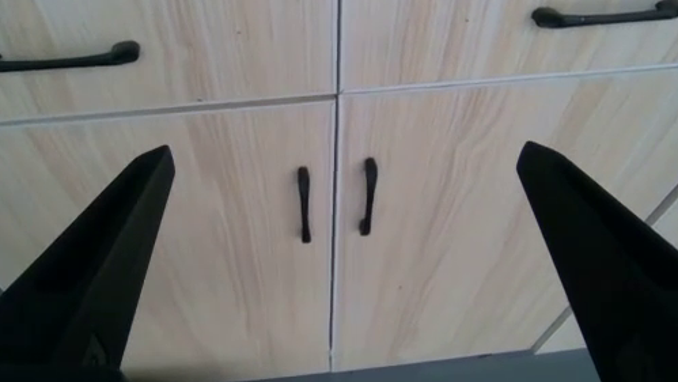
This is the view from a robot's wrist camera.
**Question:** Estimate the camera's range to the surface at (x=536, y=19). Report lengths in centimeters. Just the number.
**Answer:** 37.3

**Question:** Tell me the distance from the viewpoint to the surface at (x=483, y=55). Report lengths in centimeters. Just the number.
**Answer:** 41.1

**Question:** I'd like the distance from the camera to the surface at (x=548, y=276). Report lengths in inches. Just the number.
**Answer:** 33.9

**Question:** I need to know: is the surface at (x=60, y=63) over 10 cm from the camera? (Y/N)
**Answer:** Y

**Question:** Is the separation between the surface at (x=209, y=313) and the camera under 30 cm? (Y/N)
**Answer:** N

